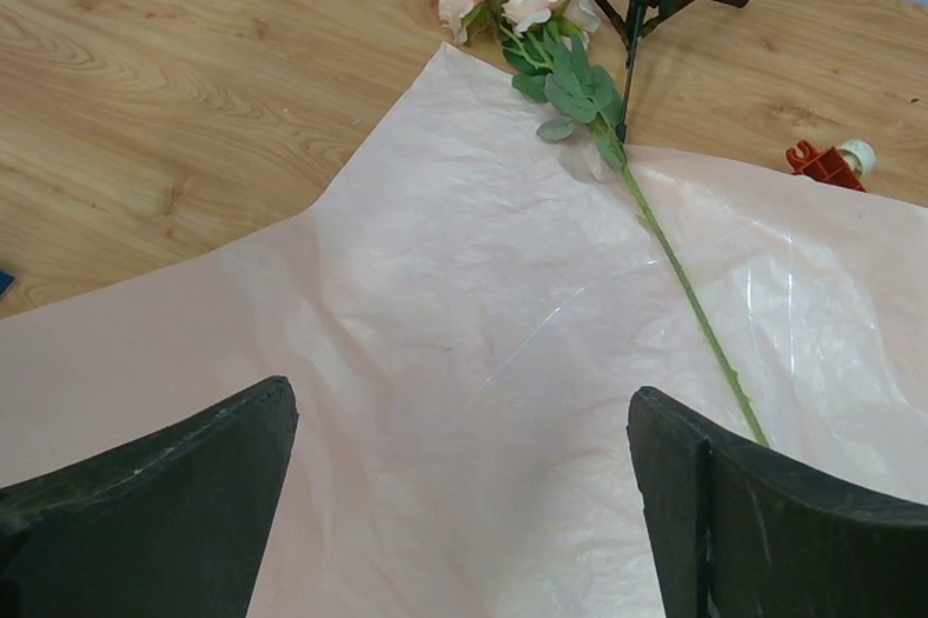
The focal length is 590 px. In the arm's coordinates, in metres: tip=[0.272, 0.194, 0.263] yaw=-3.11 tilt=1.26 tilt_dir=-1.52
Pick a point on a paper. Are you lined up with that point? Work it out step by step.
Paper: at (457, 302)
Spot straight below the gripper: (501, 493)
Gap right in the image ≈ -0.030 m
Gap up in the image ≈ 0.132 m
Image right, in the arm's axes = (cos(yaw), sin(yaw)) = (cos(-3.11), sin(-3.11)) = (-1.000, -0.032)
Image up, in the arm's axes = (-sin(yaw), cos(yaw)) = (0.032, -1.000)
Move = gap right × image right + gap up × image up = -0.030 × (-1.000, -0.032) + 0.132 × (0.032, -1.000) = (0.034, -0.131) m
Goal = tip + move = (0.272, 0.194) + (0.034, -0.131) = (0.306, 0.063) m
Distance to move = √(0.034² + (-0.131)²) = 0.135 m
Lined up (within 0.02 m)? 0.135 ≥ 0.02, so no
